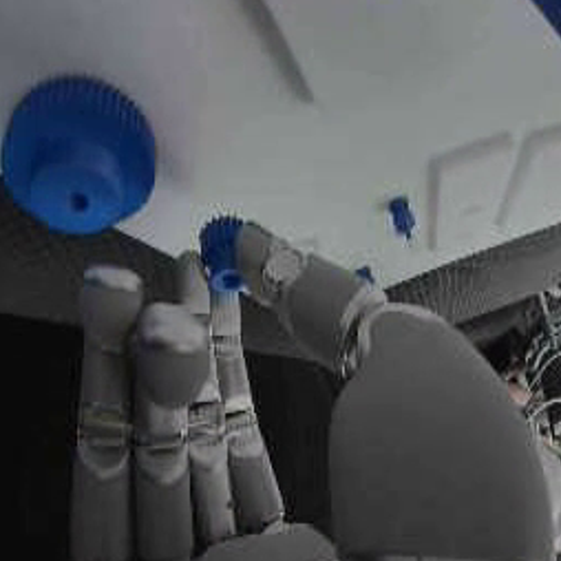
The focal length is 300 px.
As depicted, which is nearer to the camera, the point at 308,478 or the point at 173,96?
the point at 173,96

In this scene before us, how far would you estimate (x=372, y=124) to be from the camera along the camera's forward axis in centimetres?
13.1

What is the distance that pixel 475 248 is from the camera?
26.9 cm

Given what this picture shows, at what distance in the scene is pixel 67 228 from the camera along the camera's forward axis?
10.5cm

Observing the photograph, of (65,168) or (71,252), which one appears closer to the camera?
(65,168)

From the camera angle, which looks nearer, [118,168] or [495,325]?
[118,168]

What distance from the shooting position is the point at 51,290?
17.9 centimetres

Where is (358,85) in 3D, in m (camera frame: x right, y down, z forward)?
(0.029, -0.060, 0.105)

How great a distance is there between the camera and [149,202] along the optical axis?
143mm

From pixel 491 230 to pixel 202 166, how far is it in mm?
249

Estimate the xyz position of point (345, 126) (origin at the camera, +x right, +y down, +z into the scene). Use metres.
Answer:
(0.029, -0.057, 0.131)

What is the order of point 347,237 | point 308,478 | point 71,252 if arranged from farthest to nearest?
point 308,478
point 347,237
point 71,252

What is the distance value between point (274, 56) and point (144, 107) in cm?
4.9

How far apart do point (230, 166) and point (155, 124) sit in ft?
0.131

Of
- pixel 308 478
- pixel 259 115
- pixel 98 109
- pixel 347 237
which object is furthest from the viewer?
pixel 308 478

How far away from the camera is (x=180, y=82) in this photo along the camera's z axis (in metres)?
0.098

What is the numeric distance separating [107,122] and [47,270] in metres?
0.122

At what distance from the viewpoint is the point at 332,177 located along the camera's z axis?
160 mm

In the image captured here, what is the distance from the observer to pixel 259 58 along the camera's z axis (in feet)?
0.321

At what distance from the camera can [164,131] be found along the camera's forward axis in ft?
0.370

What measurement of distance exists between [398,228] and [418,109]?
73 mm

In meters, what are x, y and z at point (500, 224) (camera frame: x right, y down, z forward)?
(0.194, -0.049, 0.226)
